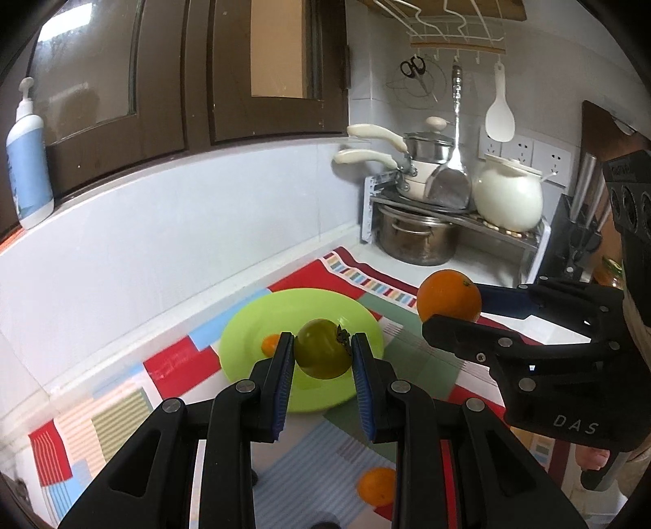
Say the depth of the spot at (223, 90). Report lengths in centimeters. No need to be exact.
Depth: 29 centimeters.

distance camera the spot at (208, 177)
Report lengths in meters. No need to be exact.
0.29 meters, roughly.

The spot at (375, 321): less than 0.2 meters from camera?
no

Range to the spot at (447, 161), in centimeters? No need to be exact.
The depth is 41 centimeters.

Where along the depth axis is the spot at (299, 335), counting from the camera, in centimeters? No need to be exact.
It's roughly 11 centimeters from the lens.

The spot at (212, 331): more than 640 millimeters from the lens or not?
no

